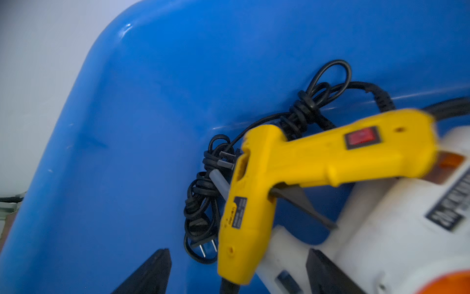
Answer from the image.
To line up with the bright blue plastic storage box at (127, 127), the gripper must shift left.
Judging by eye, the bright blue plastic storage box at (127, 127) is 11.8 centimetres from the camera.
Counting only the direction the gripper points, the yellow plastic glue gun at (292, 157) is ahead of the jaw tips by 1.7 centimetres.
With respect to the gripper tips, the lateral displacement of the yellow plastic glue gun at (292, 157) is 3.1 centimetres right.
